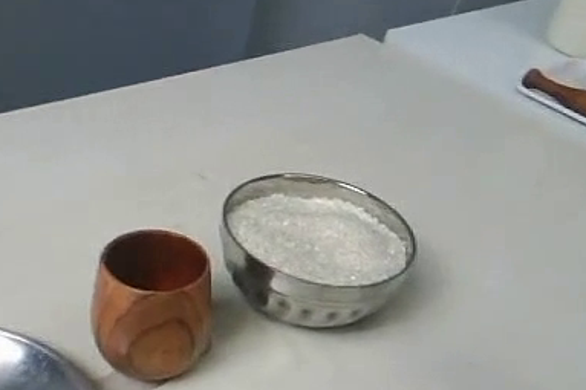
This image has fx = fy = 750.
What's the minimum gripper opening that fits around the cup at (152, 299)?
1: 7 cm
2: 16 cm
1
